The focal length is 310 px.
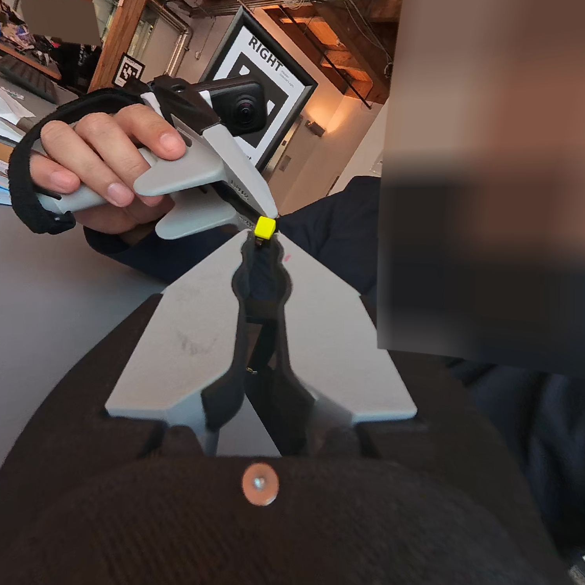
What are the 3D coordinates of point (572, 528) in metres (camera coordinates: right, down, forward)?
(0.200, 0.168, 0.270)

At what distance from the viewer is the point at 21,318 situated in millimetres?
208

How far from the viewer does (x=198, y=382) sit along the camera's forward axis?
70 millimetres

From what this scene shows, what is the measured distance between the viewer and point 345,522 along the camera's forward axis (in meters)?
0.050

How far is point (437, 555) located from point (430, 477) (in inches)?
0.50

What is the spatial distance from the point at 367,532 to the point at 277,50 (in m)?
0.870

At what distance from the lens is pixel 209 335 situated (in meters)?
0.081

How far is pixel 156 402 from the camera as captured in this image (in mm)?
65

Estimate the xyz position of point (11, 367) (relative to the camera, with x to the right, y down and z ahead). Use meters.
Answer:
(-0.170, 0.044, 0.177)

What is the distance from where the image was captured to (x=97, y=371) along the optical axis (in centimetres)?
7.0

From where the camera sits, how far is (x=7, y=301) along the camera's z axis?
0.211m

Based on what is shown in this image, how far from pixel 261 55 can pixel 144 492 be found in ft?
2.787

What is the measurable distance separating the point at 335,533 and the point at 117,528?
3.1 centimetres

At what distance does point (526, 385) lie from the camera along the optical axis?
0.292 meters

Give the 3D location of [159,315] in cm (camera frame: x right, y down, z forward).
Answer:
(-3.8, 0.6, 8.5)

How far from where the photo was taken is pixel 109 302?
0.909 ft

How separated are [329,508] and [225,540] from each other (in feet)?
0.051
